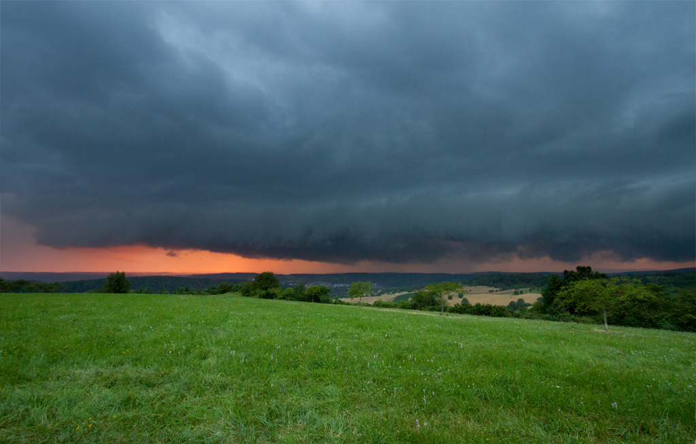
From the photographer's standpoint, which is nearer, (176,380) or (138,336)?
(176,380)

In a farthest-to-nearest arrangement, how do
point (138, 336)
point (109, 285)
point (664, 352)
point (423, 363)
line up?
point (109, 285), point (664, 352), point (138, 336), point (423, 363)

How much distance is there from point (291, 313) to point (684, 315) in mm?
79561

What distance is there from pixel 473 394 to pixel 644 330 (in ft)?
122

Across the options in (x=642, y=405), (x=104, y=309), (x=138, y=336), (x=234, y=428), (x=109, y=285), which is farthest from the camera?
(x=109, y=285)

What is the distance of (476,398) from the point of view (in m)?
6.21

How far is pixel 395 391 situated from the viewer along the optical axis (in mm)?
6332

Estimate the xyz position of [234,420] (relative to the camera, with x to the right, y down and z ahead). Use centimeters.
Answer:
(-208, 363, 512)

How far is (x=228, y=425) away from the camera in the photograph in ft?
16.3

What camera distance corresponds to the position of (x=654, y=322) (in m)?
57.8

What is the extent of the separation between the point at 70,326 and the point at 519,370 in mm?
17086

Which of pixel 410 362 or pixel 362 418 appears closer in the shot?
pixel 362 418

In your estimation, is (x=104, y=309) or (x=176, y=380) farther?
(x=104, y=309)

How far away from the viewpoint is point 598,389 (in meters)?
6.80

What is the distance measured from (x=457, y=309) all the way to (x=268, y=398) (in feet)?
238

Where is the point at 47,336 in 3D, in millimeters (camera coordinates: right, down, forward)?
(-10579, 4016, 9836)

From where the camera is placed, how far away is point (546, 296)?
77500 mm

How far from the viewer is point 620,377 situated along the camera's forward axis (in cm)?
767

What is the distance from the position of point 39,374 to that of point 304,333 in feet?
25.8

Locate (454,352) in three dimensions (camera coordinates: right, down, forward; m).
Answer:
(3.71, 4.56, 9.77)

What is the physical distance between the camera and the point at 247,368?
743 cm

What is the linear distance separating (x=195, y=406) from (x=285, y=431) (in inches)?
78.8

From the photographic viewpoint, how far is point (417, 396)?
6.27 metres
